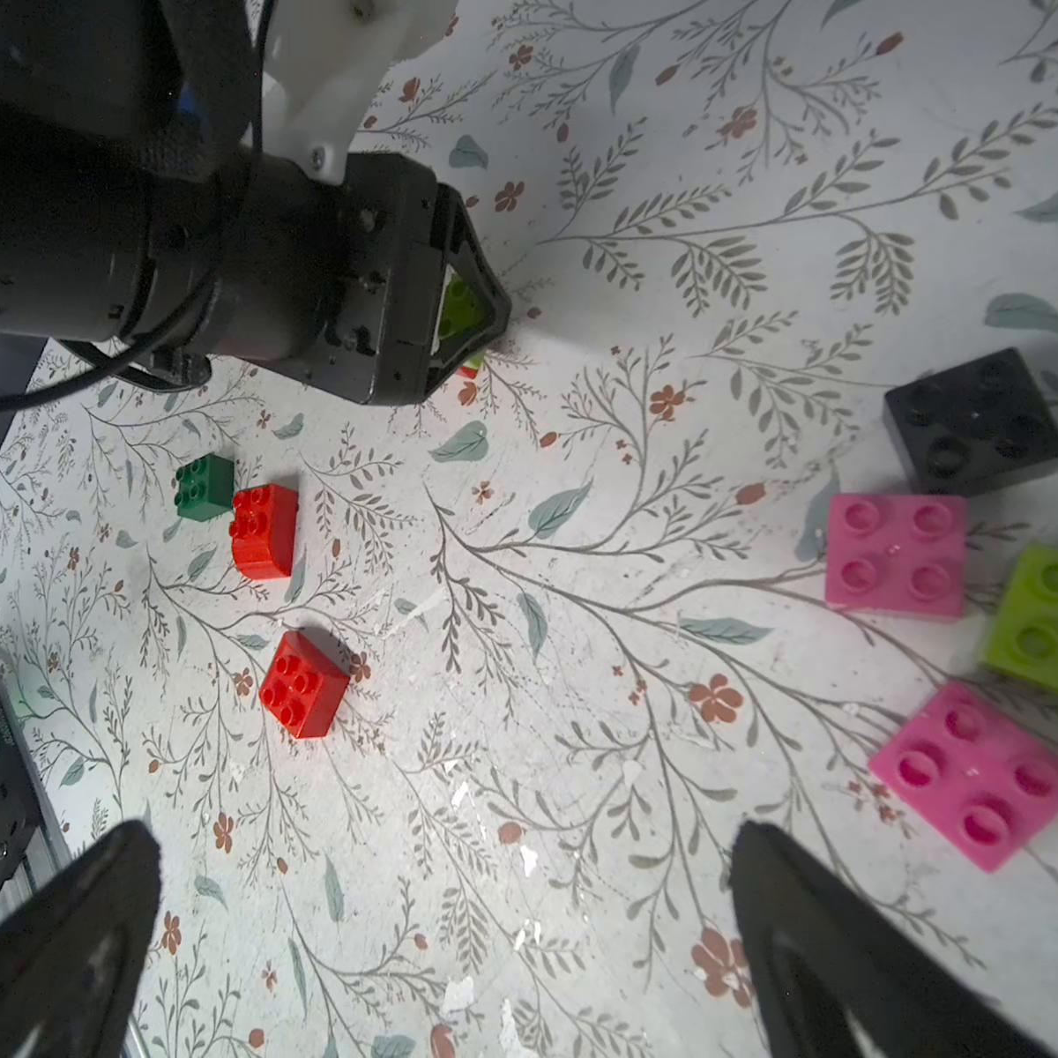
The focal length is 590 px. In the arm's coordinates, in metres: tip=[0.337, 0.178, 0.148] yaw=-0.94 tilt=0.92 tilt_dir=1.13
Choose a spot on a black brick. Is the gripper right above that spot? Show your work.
Black brick: pixel (973, 420)
Where the gripper would land: (666, 787)
Gap right in the image ~ 0.100 m
Gap up in the image ~ 0.096 m
Image right, in the arm's axes = (cos(yaw), sin(yaw)) = (cos(-0.94), sin(-0.94)) = (0.590, -0.808)
Image up, in the arm's axes = (-sin(yaw), cos(yaw)) = (0.808, 0.590)
Move = gap right * image right + gap up * image up = 0.100 * (0.590, -0.808) + 0.096 * (0.808, 0.590) = (0.137, -0.024) m
Target = tip + move = (0.337, 0.178) + (0.137, -0.024) = (0.474, 0.154) m
Length of the move = sqrt(0.137**2 + (-0.024)**2) = 0.139 m
Lined up (within 0.02 m)? 0.139 >= 0.02, so no
